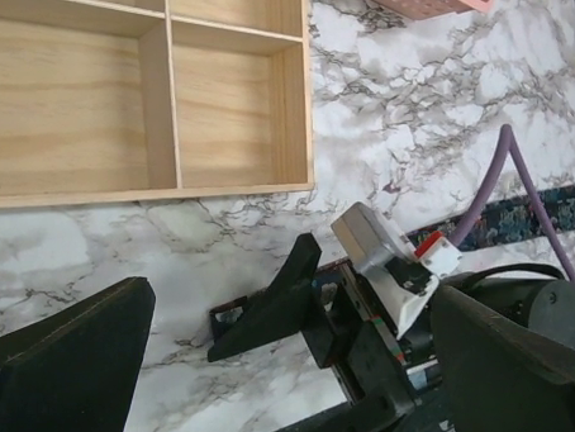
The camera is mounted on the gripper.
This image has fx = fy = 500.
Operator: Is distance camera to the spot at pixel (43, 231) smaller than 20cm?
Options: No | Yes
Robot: No
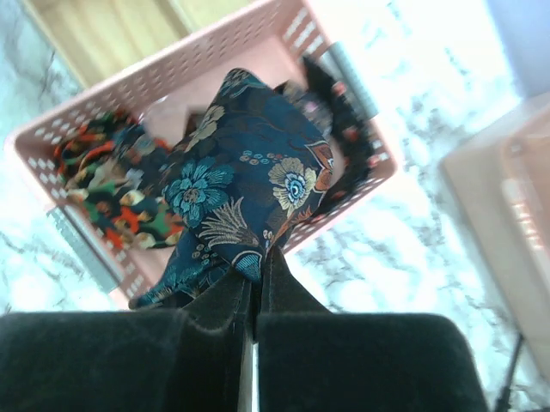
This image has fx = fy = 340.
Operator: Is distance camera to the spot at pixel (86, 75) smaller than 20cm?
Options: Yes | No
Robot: No
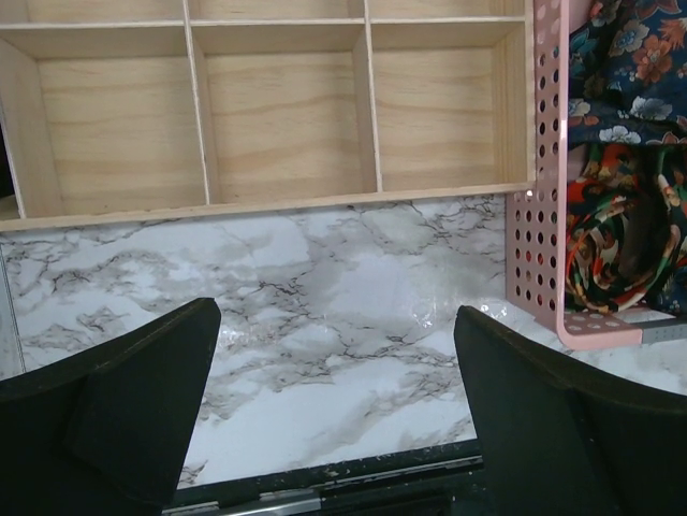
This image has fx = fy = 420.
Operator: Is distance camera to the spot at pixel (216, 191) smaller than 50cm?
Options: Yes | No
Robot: Yes
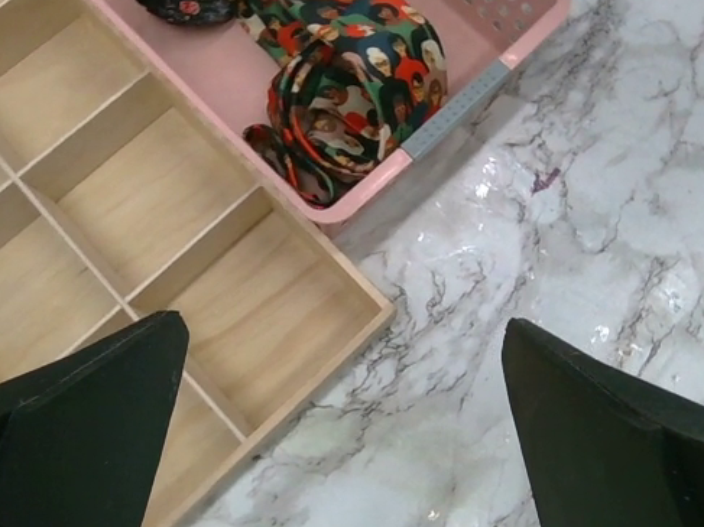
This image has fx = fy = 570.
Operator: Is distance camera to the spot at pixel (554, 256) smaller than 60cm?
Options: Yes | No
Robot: Yes
